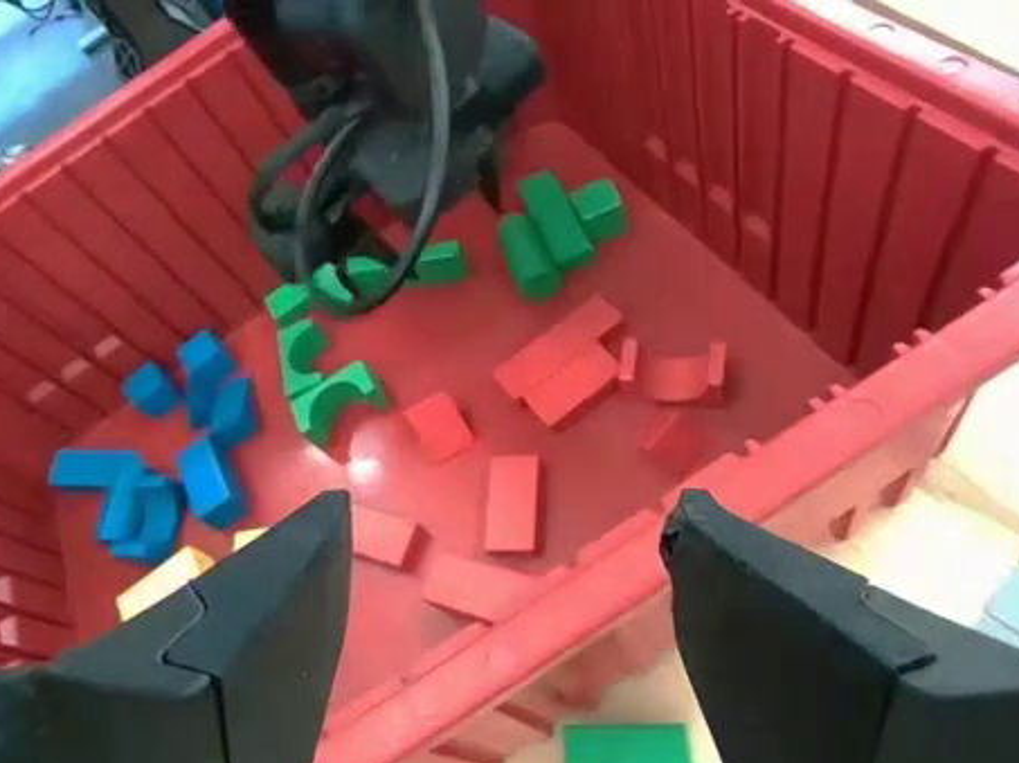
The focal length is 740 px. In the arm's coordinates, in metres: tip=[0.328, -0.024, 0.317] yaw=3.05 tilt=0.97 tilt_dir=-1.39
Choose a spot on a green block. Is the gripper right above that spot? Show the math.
Green block: pixel (619, 757)
Spot straight below the gripper: (712, 760)
Offset right in the image ≈ -0.042 m
Offset up in the image ≈ 0.001 m
Image right, in the arm's axes = (cos(yaw), sin(yaw)) = (cos(3.05), sin(3.05)) = (-0.996, 0.091)
Image up, in the arm's axes = (-sin(yaw), cos(yaw)) = (-0.091, -0.996)
Move = offset right × image right + offset up × image up = -0.042 × (-0.996, 0.091) + 0.001 × (-0.091, -0.996) = (0.042, -0.005) m
Goal = tip + move = (0.328, -0.024) + (0.042, -0.005) = (0.370, -0.029) m
Length of the move = √(0.042² + (-0.005)²) = 0.042 m
Lined up (within 0.02 m)? 0.042 ≥ 0.02, so no
